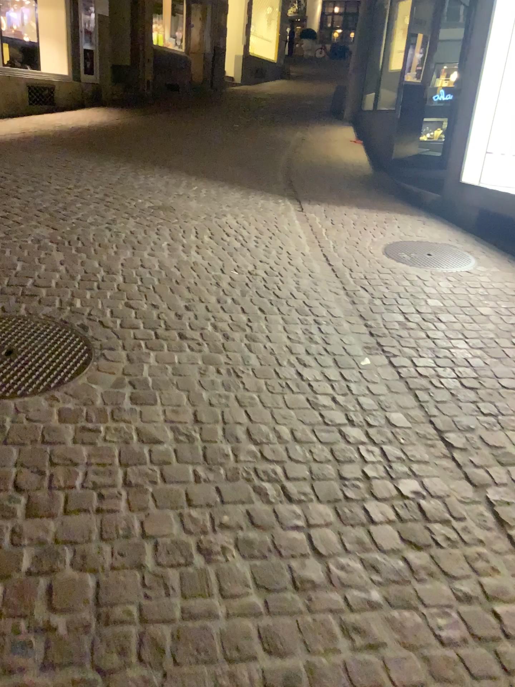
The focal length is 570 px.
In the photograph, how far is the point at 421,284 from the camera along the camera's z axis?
3.88 meters

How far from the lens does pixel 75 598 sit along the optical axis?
1.44 metres

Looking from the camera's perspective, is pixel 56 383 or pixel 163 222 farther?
pixel 163 222

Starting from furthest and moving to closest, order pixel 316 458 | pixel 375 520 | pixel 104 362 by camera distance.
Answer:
pixel 104 362
pixel 316 458
pixel 375 520

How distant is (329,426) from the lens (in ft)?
7.58

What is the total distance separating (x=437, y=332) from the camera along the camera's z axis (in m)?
3.22

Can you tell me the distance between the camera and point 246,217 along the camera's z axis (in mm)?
4754

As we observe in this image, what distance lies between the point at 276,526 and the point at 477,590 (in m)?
0.62

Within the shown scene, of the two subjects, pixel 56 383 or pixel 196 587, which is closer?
pixel 196 587

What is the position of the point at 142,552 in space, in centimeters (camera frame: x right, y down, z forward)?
(-32, 61, 160)

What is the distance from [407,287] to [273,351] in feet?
4.71

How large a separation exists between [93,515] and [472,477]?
138 centimetres

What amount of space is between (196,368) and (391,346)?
1.10m

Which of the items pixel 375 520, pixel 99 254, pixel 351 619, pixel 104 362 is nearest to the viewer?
pixel 351 619

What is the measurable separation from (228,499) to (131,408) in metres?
0.58

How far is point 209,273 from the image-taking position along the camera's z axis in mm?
3551

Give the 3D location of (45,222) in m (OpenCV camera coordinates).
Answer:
(-1.42, -0.76, 3.85)

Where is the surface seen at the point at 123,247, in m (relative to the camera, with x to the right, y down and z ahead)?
(-0.86, -0.57, 3.68)

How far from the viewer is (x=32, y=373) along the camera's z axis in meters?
2.29

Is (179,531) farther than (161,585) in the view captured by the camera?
Yes

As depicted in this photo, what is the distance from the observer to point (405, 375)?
9.08 feet

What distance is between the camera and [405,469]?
2.13 metres

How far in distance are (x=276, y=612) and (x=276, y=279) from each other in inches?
95.9
